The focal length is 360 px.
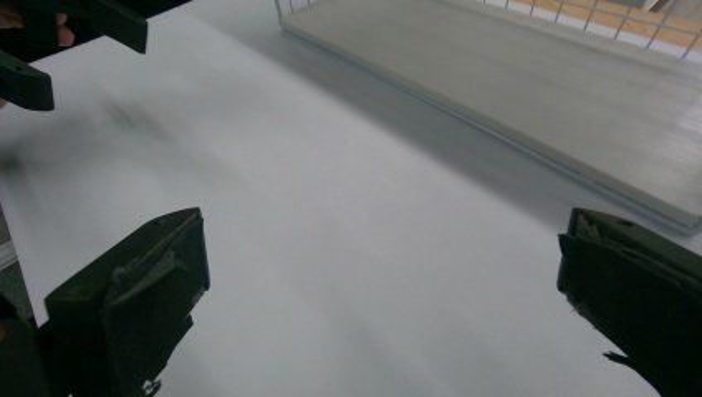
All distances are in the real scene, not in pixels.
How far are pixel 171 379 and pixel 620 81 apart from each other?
14.09 inches

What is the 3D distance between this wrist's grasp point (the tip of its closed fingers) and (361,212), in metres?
0.124

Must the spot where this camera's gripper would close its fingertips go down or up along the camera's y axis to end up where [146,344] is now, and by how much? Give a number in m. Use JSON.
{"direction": "down", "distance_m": 0.019}

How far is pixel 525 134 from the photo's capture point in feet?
0.806

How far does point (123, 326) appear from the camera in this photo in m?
0.058

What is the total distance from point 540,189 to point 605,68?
0.133 metres

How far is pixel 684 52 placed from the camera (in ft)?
1.006

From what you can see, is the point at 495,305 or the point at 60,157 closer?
the point at 495,305

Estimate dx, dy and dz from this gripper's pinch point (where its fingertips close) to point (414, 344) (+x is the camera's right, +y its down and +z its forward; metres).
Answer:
(0.024, 0.068, 0.070)

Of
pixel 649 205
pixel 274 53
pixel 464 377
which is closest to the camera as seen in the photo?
pixel 464 377

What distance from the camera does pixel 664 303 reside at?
0.206 ft

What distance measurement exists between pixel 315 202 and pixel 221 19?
321mm

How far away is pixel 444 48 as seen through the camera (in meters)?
0.322

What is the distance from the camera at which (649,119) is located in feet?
0.796

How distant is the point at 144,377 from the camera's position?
0.206ft

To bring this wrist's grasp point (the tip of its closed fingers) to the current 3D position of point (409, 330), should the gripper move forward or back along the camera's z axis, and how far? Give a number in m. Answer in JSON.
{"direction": "forward", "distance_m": 0.074}

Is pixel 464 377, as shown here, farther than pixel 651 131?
No

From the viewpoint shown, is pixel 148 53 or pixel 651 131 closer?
pixel 651 131

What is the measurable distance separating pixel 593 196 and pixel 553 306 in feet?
0.278

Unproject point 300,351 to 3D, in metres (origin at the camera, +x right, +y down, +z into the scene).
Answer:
(-0.026, 0.079, 0.186)

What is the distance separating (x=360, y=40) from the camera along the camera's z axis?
13.58 inches

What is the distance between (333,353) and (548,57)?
0.287 m

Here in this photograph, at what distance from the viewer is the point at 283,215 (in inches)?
9.49

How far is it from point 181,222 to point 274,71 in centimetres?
30.5

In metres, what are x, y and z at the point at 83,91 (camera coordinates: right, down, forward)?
(-0.269, -0.108, 0.361)

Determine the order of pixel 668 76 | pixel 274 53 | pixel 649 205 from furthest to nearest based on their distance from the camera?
pixel 274 53 → pixel 668 76 → pixel 649 205

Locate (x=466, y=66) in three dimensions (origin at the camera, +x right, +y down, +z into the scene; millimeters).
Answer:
(97, -110, 301)
